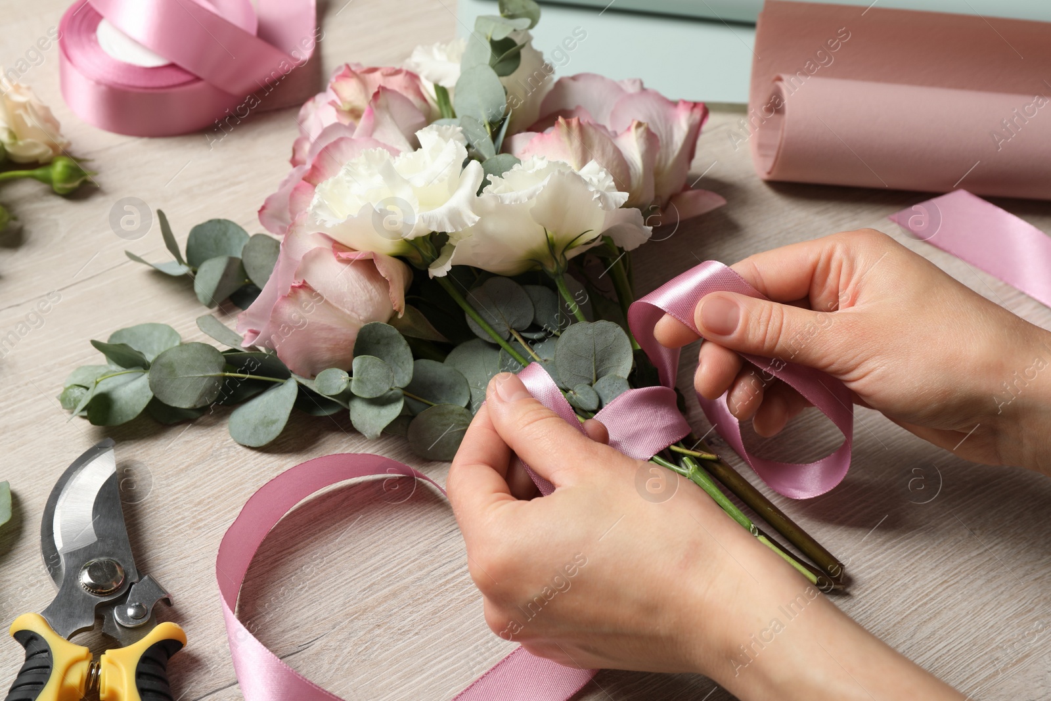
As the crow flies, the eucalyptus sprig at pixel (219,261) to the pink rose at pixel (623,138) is 7.0 inches.
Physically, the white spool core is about 1.5 inches in length.
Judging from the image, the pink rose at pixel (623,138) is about 3.3 inches long.
